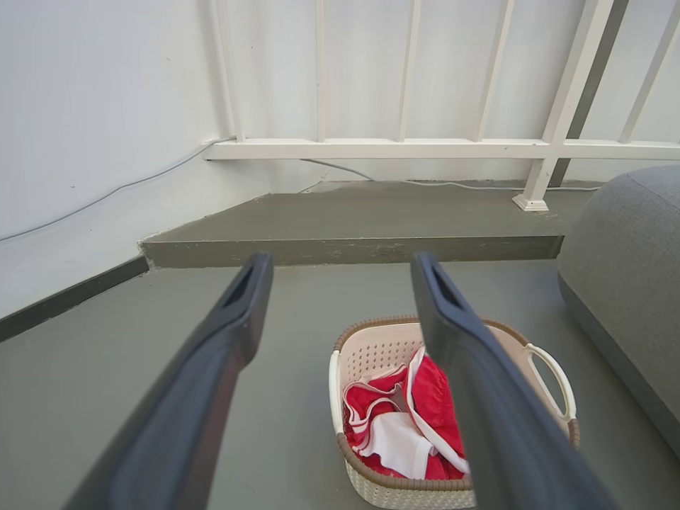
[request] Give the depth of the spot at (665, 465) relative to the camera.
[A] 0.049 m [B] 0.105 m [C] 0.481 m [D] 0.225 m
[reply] C
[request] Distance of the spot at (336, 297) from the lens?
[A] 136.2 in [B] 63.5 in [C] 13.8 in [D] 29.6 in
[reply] D
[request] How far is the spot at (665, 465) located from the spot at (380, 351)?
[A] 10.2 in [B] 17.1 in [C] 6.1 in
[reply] B
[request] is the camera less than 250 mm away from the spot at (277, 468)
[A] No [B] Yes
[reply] A
